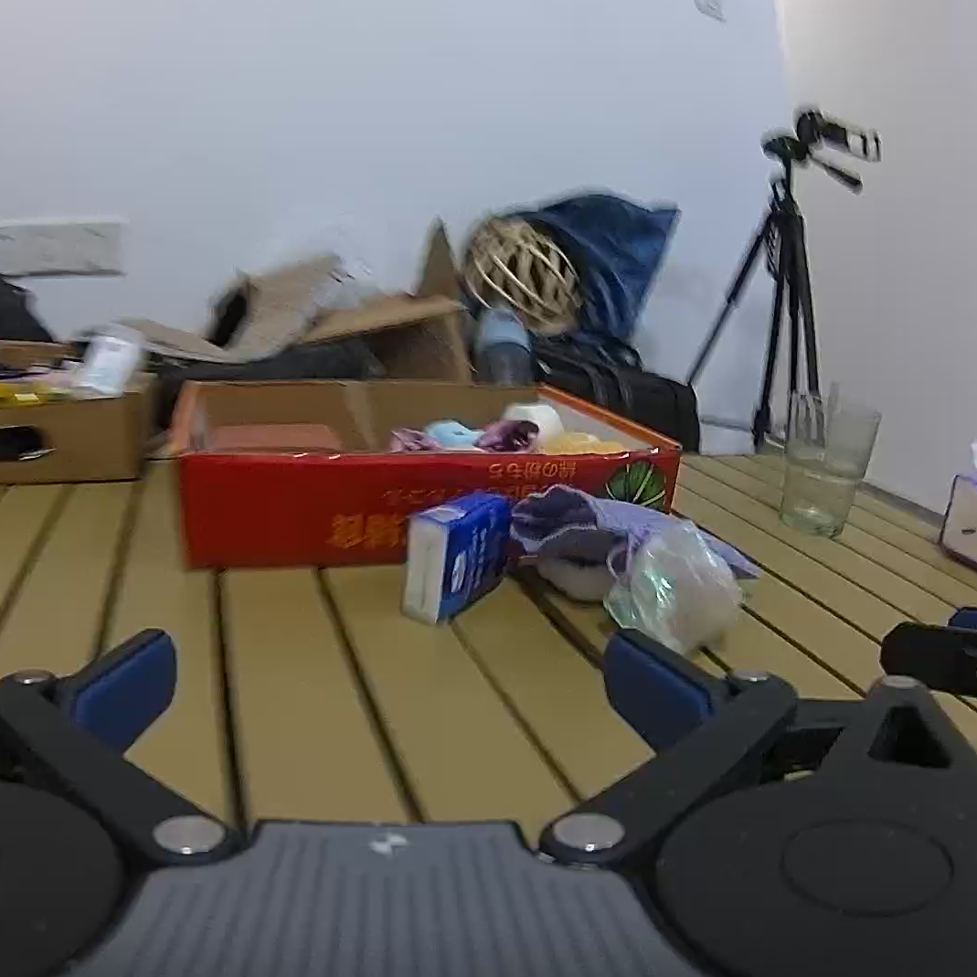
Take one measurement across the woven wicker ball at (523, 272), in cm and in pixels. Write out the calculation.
True size ≈ 20.8 cm
Edge pixels: (468, 243), (579, 303)
Size in the image = √((579 - 468)² + (303 - 243)²) = 126 px
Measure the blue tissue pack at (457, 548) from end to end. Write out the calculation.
True size ≈ 6.3 cm
Edge pixels: (452, 616), (461, 496)
Size in the image = √((461 - 452)² + (616 - 496)²) = 120 px
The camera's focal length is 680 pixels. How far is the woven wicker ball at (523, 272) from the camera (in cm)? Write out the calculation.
Distance = focal length · true size / size in the image = 680 · 20.8 / 126 = 112.3 cm
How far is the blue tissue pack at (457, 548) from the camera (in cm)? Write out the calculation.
Distance = focal length · true size / size in the image = 680 · 6.3 / 120 = 35.7 cm
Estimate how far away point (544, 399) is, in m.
0.628
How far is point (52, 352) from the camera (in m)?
0.749
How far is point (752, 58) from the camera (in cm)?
120.6
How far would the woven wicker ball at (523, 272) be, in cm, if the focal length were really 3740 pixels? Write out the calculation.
Distance = focal length · true size / size in the image = 3740 · 20.8 / 126 = 617.4 cm
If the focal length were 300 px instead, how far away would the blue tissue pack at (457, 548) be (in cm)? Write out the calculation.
Distance = focal length · true size / size in the image = 300 · 6.3 / 120 = 15.8 cm
